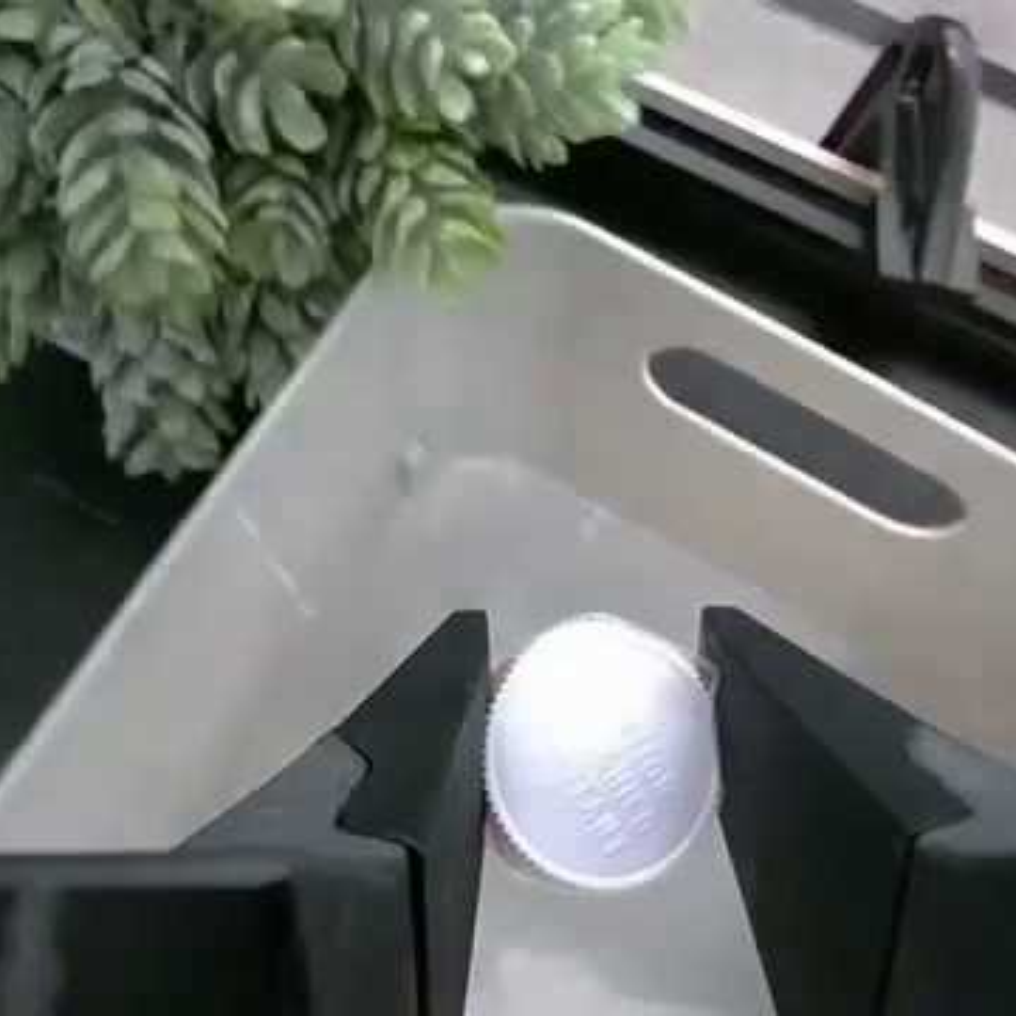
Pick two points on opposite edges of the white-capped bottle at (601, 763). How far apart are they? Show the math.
Actual size ≈ 2.7 cm
Edge pixels: (601, 613), (601, 893)
Size in pixels = 893 - 613 = 280 px
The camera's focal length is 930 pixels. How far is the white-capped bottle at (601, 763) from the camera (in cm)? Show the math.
Depth = focal length × actual size / size in pixels = 930 × 2.7 / 280 = 9.0 cm
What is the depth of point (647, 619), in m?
0.197
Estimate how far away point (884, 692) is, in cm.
19.1
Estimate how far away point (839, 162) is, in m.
0.226
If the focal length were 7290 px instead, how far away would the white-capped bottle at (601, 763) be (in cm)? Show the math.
Depth = focal length × actual size / size in pixels = 7290 × 2.7 / 280 = 70.3 cm
